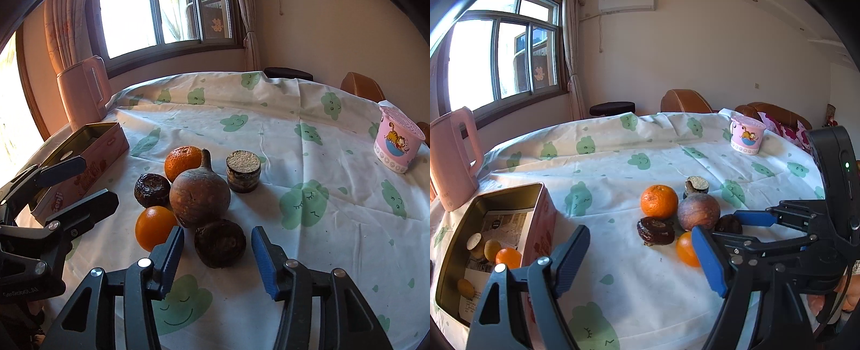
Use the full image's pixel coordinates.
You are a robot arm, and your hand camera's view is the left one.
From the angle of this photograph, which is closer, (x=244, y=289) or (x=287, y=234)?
(x=244, y=289)

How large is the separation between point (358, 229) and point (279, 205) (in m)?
0.090

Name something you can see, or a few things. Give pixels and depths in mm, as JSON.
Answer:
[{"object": "cloth", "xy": [269, 133], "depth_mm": 240}, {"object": "tin", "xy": [102, 152], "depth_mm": 211}, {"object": "bumpy orange", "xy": [183, 162], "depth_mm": 161}, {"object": "dark wrinkly fruit", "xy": [219, 243], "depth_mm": 108}, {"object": "stalk", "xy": [205, 159], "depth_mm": 141}, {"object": "smooth orange", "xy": [153, 227], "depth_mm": 114}]

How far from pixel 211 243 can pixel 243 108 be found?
279 millimetres

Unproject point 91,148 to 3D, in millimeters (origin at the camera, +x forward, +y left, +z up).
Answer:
(191, 173, 41)

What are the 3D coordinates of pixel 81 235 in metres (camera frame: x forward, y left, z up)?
(0.139, 0.153, -0.066)

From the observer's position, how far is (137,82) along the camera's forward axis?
1.089m

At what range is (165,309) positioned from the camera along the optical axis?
91 mm

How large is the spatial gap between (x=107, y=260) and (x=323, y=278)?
0.552ft

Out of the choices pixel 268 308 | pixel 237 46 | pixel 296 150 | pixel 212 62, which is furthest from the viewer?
pixel 237 46

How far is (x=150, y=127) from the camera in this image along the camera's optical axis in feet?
0.937

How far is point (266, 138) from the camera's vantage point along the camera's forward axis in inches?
9.03

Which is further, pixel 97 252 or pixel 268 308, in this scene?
pixel 97 252

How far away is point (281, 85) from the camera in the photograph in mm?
293

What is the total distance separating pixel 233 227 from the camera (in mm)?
113

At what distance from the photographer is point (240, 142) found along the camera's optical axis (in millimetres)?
228

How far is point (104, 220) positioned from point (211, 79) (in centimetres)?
34.7

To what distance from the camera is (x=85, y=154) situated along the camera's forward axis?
18.4cm
